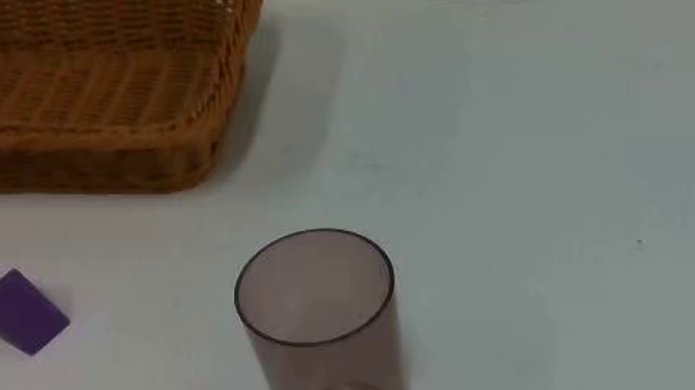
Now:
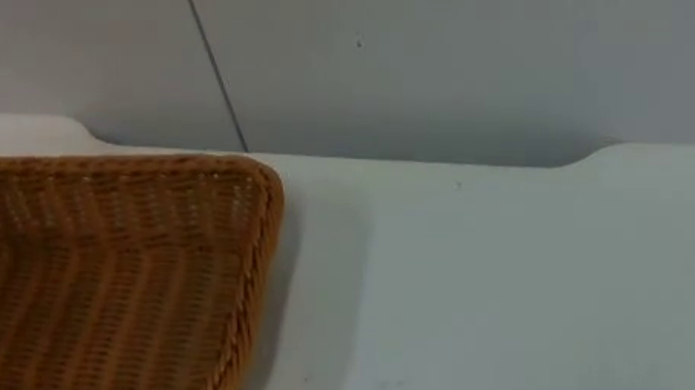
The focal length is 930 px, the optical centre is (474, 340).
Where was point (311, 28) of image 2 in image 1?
out of view
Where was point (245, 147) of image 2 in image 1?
out of view
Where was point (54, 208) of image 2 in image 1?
[48, 10]
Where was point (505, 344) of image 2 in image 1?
[471, 125]
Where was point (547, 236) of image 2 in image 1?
[510, 48]
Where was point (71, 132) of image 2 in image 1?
out of view
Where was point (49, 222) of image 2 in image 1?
[42, 25]
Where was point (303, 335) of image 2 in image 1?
[281, 120]
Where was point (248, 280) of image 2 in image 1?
[231, 47]
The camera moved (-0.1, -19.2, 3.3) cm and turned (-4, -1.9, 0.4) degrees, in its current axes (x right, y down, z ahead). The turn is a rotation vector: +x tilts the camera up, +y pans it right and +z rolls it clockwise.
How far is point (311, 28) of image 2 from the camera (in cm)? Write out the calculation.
Same point in image 1: out of view, so can't triangulate
Estimated depth ~ 63.9 cm
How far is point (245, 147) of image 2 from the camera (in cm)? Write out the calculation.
Same point in image 1: out of view, so can't triangulate
Estimated depth ~ 75.0 cm
